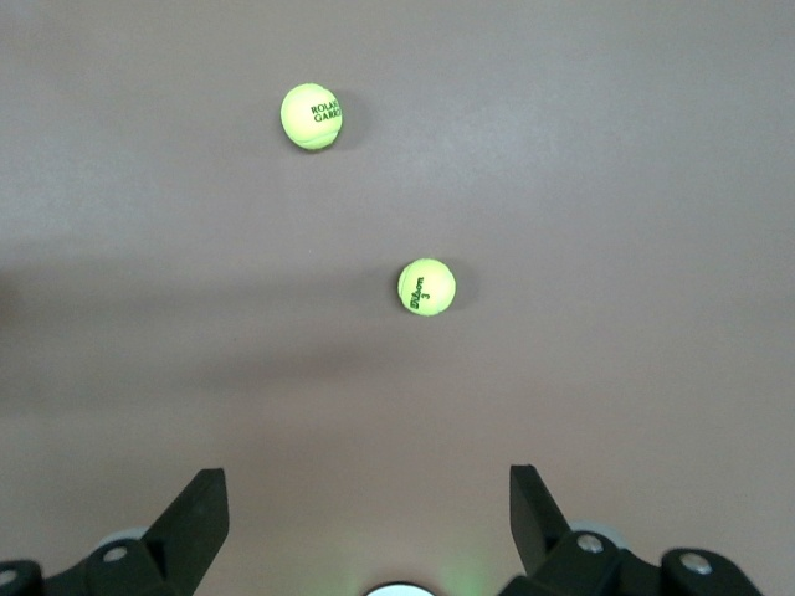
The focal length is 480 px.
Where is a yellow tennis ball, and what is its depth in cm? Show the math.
Position in the image: (311, 106)
Endpoints: (283, 127), (338, 106)
Size in the image = √((338 - 283)² + (127 - 106)²) = 59 px
Physical size ≈ 6.5 cm
Depth = focal length × physical size / size in the image = 480 × 6.5 / 59 = 52.9 cm
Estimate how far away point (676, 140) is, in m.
0.576
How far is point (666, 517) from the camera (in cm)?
68.0
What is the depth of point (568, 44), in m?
0.556
